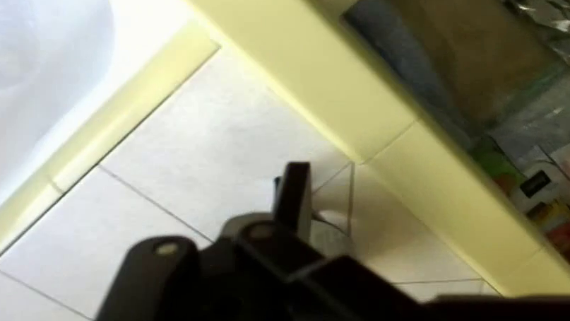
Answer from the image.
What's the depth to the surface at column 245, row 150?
31.6 centimeters
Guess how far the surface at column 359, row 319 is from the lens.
8.3 centimeters
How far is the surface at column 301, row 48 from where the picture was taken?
27.6 centimeters
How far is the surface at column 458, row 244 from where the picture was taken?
35.1 centimeters
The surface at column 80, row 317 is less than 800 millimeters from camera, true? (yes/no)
yes
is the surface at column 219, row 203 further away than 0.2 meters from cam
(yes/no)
yes
